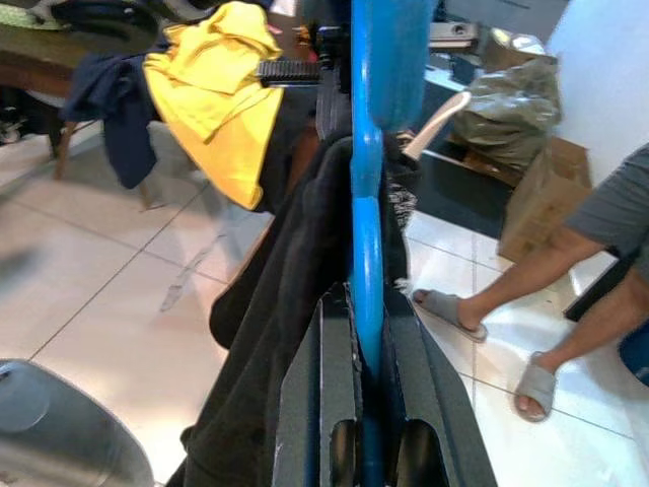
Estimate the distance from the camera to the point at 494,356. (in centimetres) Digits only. 124.3
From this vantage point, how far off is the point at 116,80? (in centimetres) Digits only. 71.5
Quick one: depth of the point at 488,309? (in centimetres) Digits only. 118.2
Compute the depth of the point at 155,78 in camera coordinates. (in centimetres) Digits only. 72.6
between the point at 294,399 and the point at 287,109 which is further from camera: point at 287,109
